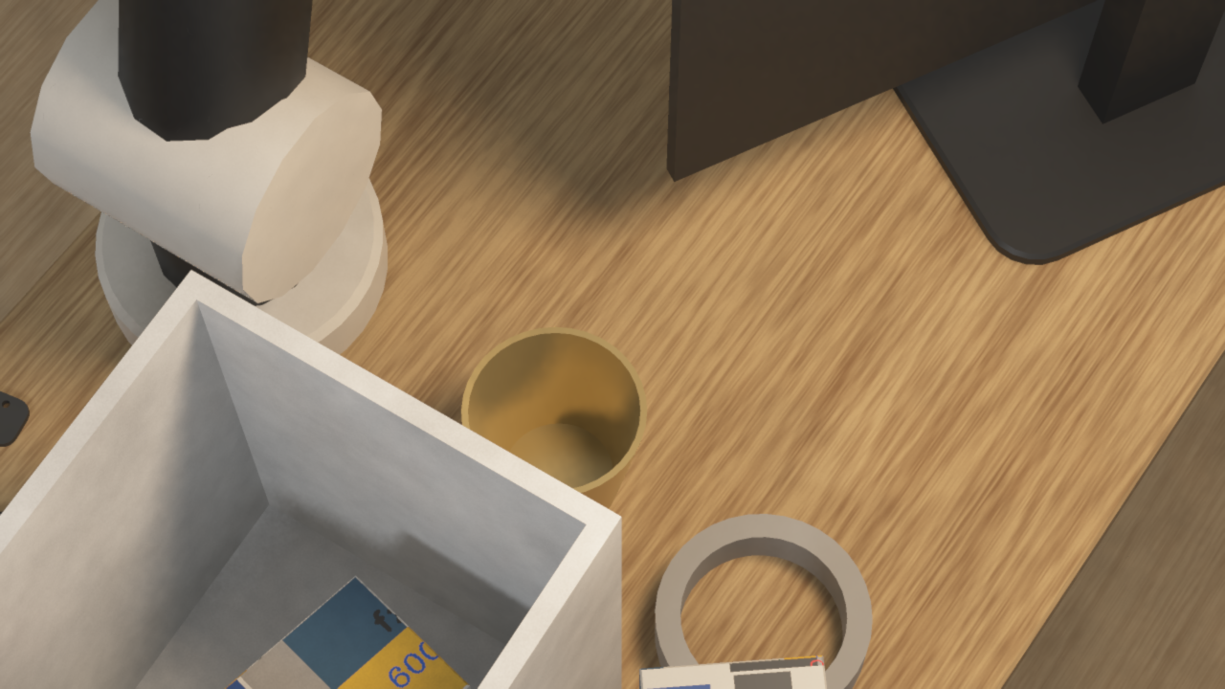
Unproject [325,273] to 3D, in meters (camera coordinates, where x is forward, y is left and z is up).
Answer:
(1.162, 0.138, 0.034)

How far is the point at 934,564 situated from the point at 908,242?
0.171 metres

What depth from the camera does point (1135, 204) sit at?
120.5 cm

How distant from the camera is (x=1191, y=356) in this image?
3.870 feet

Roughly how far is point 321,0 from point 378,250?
0.570ft

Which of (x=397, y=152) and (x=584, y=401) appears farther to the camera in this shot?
(x=397, y=152)

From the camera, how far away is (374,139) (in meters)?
1.105

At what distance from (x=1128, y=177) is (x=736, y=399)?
23.2 cm

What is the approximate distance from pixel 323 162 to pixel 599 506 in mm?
243

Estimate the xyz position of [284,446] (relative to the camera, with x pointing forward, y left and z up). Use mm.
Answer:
(1049, 143, -44)

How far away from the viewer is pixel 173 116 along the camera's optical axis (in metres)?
1.025

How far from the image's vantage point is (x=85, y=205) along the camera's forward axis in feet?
7.459

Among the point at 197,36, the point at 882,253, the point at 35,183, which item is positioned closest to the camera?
the point at 197,36

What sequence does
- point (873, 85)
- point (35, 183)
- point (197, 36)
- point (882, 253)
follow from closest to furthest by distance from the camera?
point (197, 36), point (873, 85), point (882, 253), point (35, 183)

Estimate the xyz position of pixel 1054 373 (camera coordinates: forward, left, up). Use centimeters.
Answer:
(117.6, -21.5, -1.4)

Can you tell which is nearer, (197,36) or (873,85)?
(197,36)

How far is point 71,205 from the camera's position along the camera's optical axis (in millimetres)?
2274

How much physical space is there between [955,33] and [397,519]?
13.59 inches

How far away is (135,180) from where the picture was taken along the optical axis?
1.048m

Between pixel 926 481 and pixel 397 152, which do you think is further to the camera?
pixel 397 152

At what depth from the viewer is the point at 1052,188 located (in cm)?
120.9

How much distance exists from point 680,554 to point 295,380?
0.231 metres

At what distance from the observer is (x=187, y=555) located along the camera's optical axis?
1.080 meters
